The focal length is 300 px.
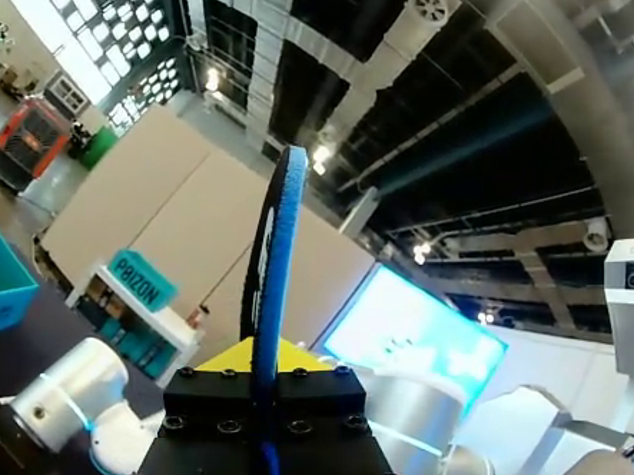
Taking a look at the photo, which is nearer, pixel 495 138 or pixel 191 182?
pixel 191 182

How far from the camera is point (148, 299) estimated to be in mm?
1505

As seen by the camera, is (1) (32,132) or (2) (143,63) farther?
(2) (143,63)

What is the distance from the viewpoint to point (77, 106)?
2376mm

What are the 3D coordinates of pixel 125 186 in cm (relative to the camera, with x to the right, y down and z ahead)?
(-155.1, -41.0, 208.8)

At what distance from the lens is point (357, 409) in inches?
3.11

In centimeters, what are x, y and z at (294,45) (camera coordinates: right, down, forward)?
(-32.7, -393.5, 530.9)

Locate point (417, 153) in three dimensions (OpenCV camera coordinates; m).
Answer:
(2.225, -1.768, 6.172)

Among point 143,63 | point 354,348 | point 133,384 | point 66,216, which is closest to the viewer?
point 133,384

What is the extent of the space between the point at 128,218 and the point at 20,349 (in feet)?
6.225

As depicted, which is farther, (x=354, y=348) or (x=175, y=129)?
(x=175, y=129)

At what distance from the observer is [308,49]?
513.5cm

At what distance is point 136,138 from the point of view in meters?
2.154

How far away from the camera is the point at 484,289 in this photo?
777.9 cm

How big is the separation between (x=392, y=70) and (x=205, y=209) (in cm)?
430.1

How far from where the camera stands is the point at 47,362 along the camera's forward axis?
1.516ft

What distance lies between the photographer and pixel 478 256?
7.323m

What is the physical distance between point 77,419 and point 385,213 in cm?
862.3

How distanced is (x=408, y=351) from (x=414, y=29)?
14.671 feet

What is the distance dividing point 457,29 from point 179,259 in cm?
484.7

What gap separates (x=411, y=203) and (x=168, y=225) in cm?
659.1

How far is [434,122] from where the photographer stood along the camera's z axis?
5.254m

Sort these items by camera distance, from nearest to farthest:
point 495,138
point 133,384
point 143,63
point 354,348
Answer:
point 133,384 < point 354,348 < point 495,138 < point 143,63
